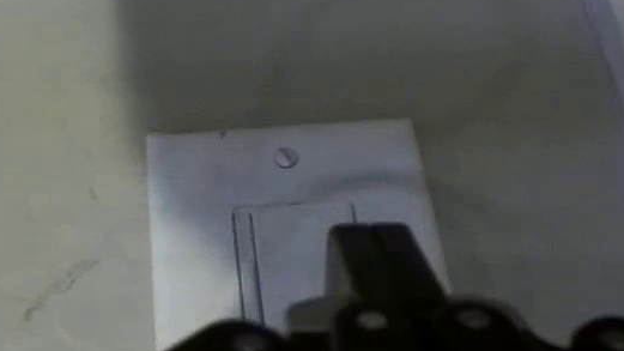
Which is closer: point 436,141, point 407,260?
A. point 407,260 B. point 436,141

A. point 407,260

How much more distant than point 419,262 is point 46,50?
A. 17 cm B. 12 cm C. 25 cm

B. 12 cm

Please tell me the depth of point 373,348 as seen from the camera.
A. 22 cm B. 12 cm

B. 12 cm

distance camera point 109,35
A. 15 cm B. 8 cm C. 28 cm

C. 28 cm

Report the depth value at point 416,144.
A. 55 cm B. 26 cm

B. 26 cm

